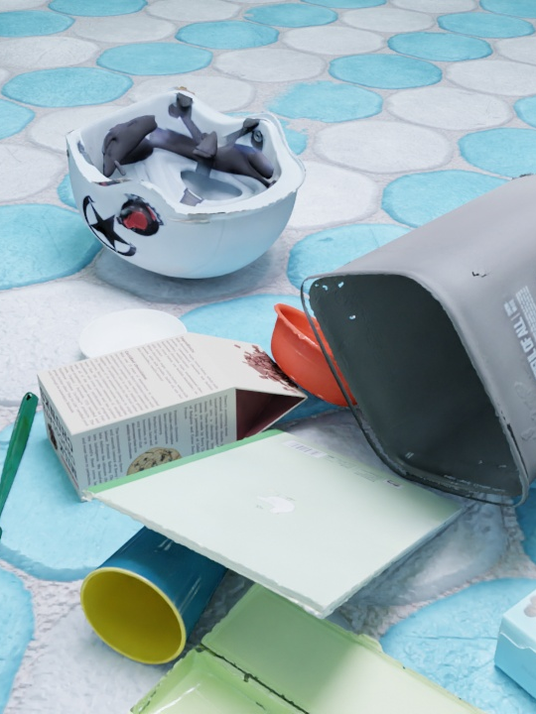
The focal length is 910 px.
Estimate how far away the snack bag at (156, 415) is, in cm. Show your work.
Edges: (50, 442), (272, 359)
Physical span ≈ 20.4 cm
Apparent span = √((272 - 50)² + (442 - 359)²) = 237 px
Distance = focal length × physical span / apparent span = 910 × 20.4 / 237 = 78.3 cm
